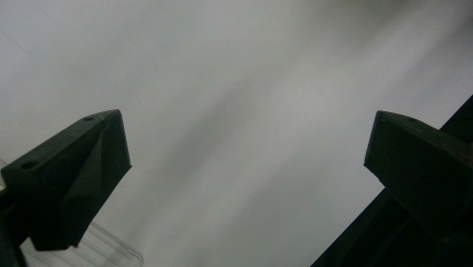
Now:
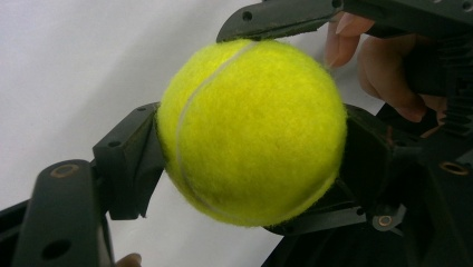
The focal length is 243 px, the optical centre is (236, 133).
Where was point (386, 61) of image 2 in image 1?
out of view
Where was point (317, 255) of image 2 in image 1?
[387, 248]
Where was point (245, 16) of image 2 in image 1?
moved
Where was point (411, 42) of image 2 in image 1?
out of view
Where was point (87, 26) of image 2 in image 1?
out of view
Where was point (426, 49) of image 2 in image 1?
out of view
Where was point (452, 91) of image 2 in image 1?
out of view
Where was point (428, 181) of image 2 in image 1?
on the gripper
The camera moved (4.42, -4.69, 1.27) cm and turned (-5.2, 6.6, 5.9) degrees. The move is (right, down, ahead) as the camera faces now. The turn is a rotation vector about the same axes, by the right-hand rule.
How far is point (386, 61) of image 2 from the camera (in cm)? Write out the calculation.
In image 1: out of view, so can't triangulate
Estimated depth ≈ 14.1 cm
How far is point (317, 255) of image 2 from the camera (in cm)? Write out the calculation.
In image 1: (387, 248)
Lens distortion: small
Without the rotation = (387, 248) rotated by (5.2, -6.6, -5.9) degrees = (355, 203)
Parallax in y = 203 − 255 = -52 px
Pixels from centre = 203 − 133 = 70 px
Depth = (focal length × move down − pixels from centre × move ahead) ÷ parallax = (243 × (-4.69) − 70 × 1.27) ÷ (-52) = (-1139.67 − 88.9) ÷ (-52) = -1228.57 ÷ (-52) = 23.6 cm
